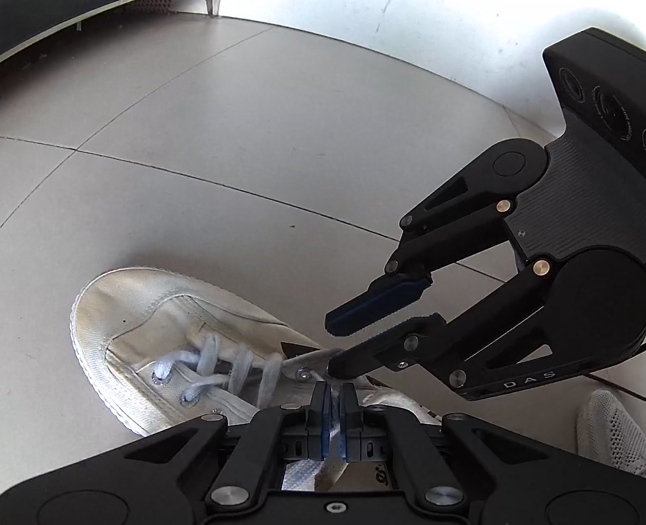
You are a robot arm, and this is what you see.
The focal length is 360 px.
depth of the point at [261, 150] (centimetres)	39.4
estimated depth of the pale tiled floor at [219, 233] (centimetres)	30.5
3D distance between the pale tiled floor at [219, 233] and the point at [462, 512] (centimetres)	28.6
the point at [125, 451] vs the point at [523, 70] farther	point at [523, 70]
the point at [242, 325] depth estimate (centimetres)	18.7
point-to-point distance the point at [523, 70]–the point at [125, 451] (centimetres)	98.2
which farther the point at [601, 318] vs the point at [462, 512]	point at [601, 318]
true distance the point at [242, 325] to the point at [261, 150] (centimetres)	26.2
